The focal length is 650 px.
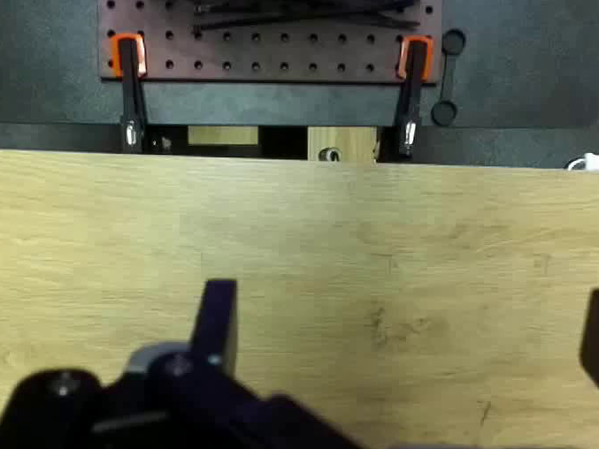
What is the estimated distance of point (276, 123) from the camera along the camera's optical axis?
60.6 centimetres

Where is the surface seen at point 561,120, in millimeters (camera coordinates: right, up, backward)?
(247, 98, -627)

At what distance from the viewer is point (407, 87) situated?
0.598 m

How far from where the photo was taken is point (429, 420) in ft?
1.775

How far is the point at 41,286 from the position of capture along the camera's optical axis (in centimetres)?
50.5

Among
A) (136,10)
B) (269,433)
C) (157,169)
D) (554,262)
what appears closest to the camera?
(269,433)

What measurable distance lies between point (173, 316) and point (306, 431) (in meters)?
0.436

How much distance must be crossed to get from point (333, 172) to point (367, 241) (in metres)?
0.062

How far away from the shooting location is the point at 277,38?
1.965 feet

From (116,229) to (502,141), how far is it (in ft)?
2.702

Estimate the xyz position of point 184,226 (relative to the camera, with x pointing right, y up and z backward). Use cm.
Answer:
(-9.1, -0.2, -51.0)

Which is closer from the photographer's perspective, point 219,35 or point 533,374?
point 533,374

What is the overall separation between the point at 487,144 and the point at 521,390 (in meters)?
0.643

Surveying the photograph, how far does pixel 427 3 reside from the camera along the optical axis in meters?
0.607

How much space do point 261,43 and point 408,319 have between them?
28.0cm

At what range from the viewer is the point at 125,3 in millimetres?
583

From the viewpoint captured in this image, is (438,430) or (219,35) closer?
(438,430)

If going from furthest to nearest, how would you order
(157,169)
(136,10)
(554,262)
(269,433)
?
(136,10) > (554,262) > (157,169) > (269,433)

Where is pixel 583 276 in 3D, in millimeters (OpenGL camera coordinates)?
(233, -43, -542)

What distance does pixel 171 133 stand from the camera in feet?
2.033

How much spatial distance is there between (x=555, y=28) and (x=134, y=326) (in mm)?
466

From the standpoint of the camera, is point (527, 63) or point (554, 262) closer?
point (554, 262)

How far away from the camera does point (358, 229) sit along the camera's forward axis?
0.524 meters
